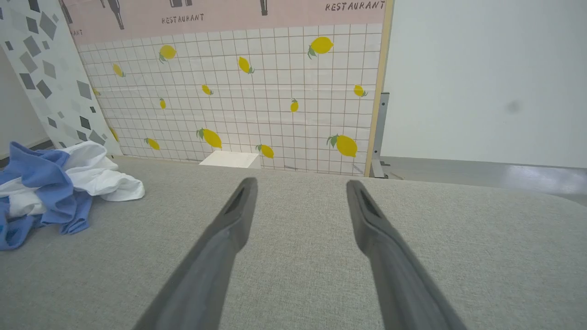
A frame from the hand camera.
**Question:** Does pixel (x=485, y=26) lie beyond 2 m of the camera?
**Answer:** No.

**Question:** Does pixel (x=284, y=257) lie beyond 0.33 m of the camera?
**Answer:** No.

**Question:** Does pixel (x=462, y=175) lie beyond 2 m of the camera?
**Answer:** No.

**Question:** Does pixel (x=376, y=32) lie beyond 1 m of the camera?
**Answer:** No.

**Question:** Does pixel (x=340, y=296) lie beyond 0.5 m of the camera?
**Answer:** No.

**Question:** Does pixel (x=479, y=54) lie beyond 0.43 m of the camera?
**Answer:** Yes.

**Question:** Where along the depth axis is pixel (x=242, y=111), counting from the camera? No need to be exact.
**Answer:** 0.90 m.

